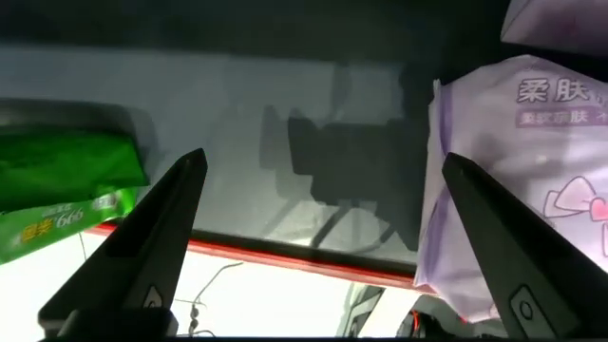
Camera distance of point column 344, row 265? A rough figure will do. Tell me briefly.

Relative to the camera, point column 344, row 265 sits at a depth of 23 cm.

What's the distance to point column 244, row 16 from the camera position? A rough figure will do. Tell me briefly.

The distance between the lens and point column 244, row 16 is 23 cm.

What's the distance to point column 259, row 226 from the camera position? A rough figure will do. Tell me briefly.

Along the camera's viewing axis, point column 259, row 226 is 24 cm out.

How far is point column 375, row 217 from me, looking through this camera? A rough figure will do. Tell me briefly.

Along the camera's viewing axis, point column 375, row 217 is 22 cm out.

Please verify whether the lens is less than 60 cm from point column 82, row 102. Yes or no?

Yes

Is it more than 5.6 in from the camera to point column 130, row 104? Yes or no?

Yes

